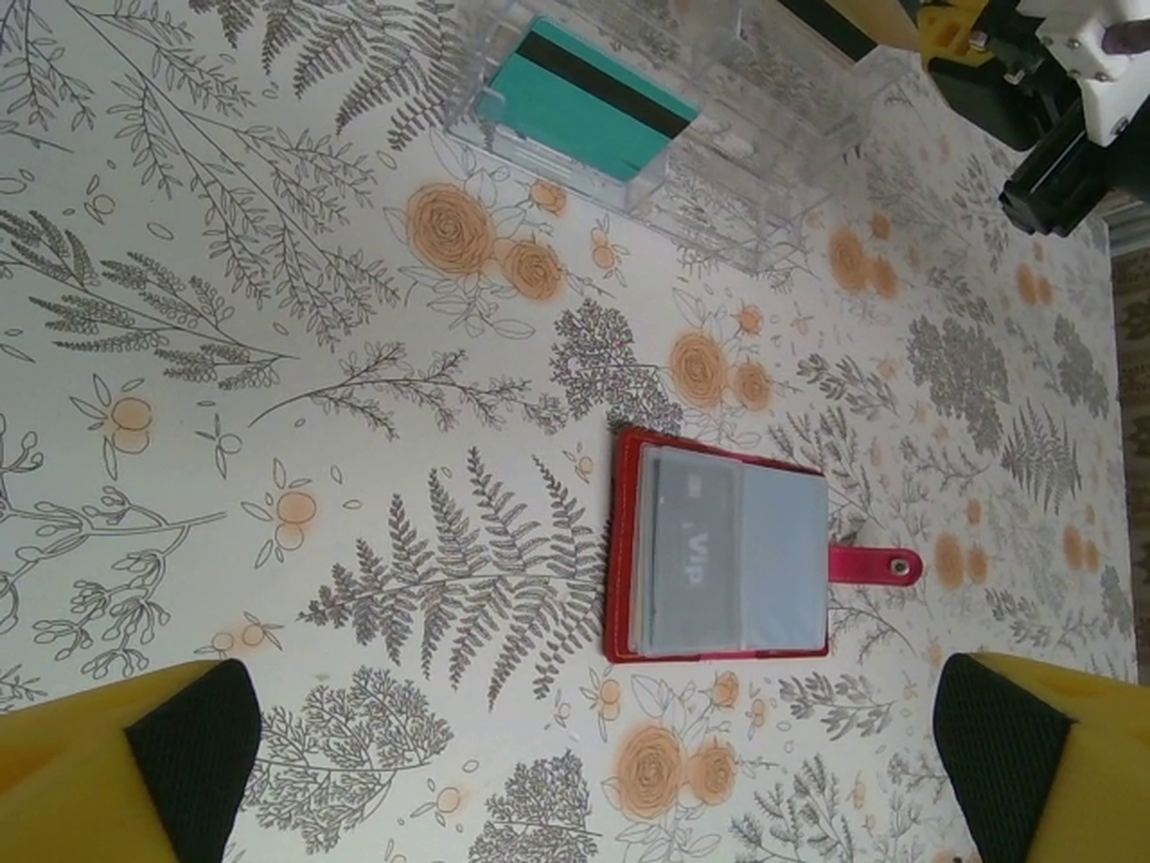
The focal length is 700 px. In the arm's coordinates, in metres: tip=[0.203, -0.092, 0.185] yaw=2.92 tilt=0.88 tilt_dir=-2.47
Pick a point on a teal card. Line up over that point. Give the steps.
Teal card: at (584, 99)
Going straight down, the gripper lands at: (278, 620)
Gap right in the picture ~ 0.100 m
Gap up in the picture ~ 0.211 m
Picture right, in the arm's axes = (cos(yaw), sin(yaw)) = (cos(2.92), sin(2.92)) = (-0.976, 0.220)
Picture up, in the arm's axes = (-sin(yaw), cos(yaw)) = (-0.220, -0.976)
Move = gap right * picture right + gap up * picture up = 0.100 * (-0.976, 0.220) + 0.211 * (-0.220, -0.976) = (-0.144, -0.184) m
Target = tip + move = (0.203, -0.092) + (-0.144, -0.184) = (0.059, -0.276) m
Distance to move = sqrt((-0.144)**2 + (-0.184)**2) = 0.234 m
Lined up to begin with (within 0.02 m)? 0.234 >= 0.02, so no
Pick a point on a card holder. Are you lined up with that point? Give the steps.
Card holder: at (719, 549)
Going straight down, the gripper lands at: (278, 620)
Gap right in the picture ~ 0.200 m
Gap up in the picture ~ 0.023 m
Picture right, in the arm's axes = (cos(yaw), sin(yaw)) = (cos(2.92), sin(2.92)) = (-0.976, 0.220)
Picture up, in the arm's axes = (-sin(yaw), cos(yaw)) = (-0.220, -0.976)
Move = gap right * picture right + gap up * picture up = 0.200 * (-0.976, 0.220) + 0.023 * (-0.220, -0.976) = (-0.200, 0.022) m
Target = tip + move = (0.203, -0.092) + (-0.200, 0.022) = (0.003, -0.070) m
Distance to move = sqrt((-0.200)**2 + 0.022**2) = 0.201 m
Lined up (within 0.02 m)? 0.201 >= 0.02, so no
